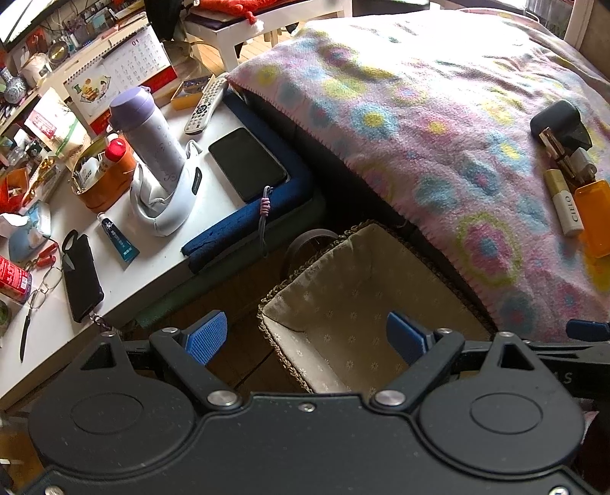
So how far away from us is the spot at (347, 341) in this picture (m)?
0.361 metres.
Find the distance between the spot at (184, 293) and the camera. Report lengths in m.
0.411 metres.
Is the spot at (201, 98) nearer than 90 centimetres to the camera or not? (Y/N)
Y.
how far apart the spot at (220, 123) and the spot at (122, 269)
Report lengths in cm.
32.4 centimetres.
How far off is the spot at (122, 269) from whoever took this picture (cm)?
38.0 centimetres.
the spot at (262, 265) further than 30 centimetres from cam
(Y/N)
Y.
